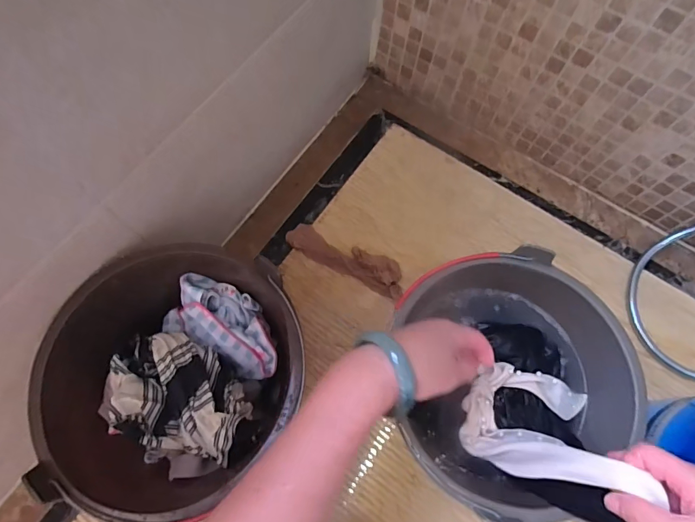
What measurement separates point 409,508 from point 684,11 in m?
0.644

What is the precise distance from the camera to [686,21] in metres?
0.427

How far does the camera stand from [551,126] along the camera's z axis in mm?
622

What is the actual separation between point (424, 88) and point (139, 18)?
497mm

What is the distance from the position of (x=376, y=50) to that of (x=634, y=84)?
0.383 metres

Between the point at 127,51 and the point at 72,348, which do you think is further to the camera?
the point at 72,348

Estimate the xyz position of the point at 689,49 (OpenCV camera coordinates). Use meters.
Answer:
(0.380, -0.234, 0.445)

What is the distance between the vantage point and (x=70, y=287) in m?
0.407

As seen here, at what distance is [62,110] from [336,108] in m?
0.477

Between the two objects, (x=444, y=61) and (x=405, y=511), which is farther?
(x=444, y=61)

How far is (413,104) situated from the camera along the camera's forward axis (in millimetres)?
713

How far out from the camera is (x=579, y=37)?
19.53 inches

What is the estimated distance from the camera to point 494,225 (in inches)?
25.07

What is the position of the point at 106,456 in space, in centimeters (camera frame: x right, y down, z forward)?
(-26.7, 21.6, 44.5)

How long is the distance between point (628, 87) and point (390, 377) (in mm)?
504

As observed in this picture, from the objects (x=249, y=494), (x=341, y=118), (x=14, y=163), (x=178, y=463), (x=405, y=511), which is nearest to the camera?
(x=249, y=494)

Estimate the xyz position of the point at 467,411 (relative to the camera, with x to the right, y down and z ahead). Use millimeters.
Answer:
(134, 168, 447)

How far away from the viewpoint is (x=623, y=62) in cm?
49.4

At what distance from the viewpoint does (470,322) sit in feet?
1.657

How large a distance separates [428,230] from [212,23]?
0.404 m

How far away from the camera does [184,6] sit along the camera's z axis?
1.103 feet

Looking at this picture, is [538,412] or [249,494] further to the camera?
[538,412]

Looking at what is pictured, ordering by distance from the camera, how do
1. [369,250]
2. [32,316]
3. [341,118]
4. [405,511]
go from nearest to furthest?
[32,316] → [405,511] → [369,250] → [341,118]
